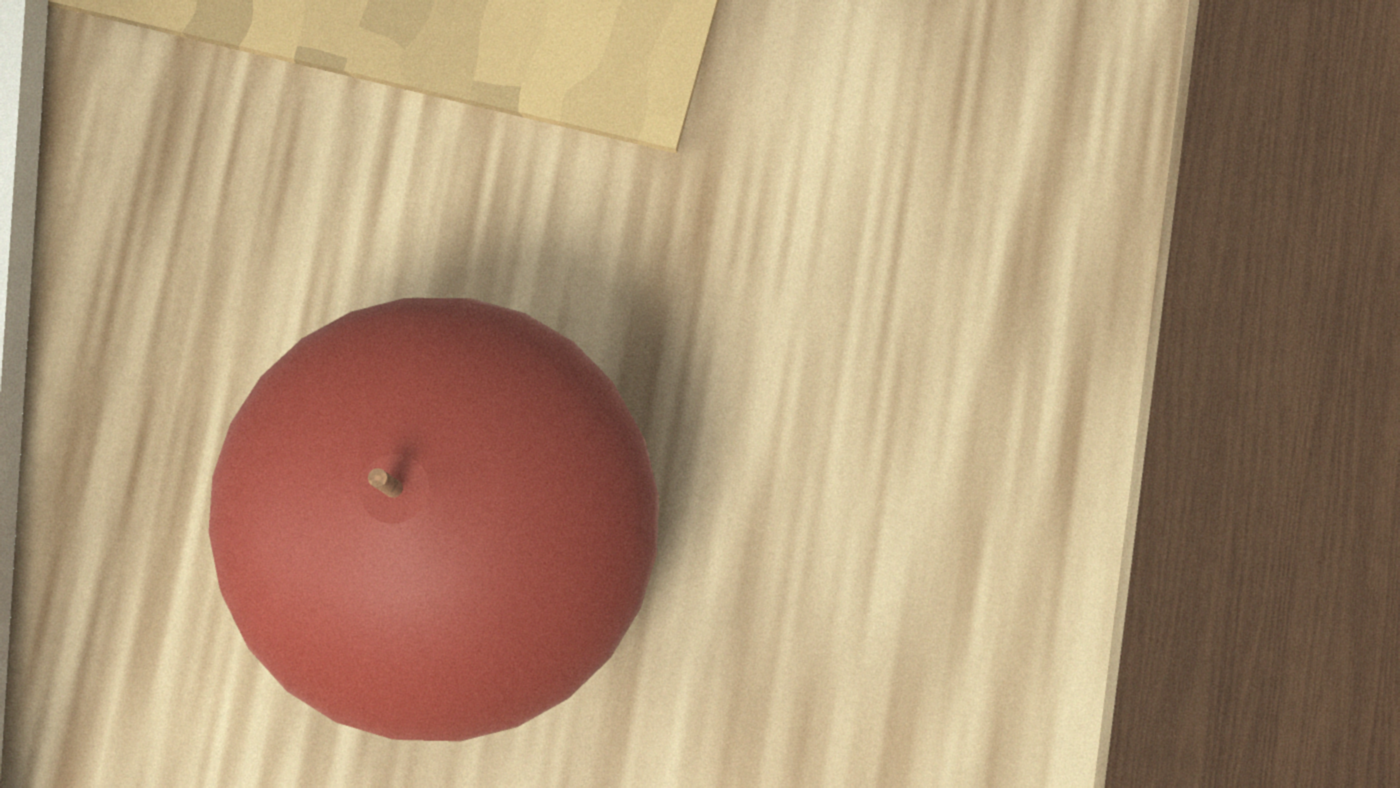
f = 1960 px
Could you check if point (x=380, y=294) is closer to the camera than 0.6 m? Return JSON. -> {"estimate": true}
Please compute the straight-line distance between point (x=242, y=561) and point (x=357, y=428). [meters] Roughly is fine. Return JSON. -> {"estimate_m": 0.03}
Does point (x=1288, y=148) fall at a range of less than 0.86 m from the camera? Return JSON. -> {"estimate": false}
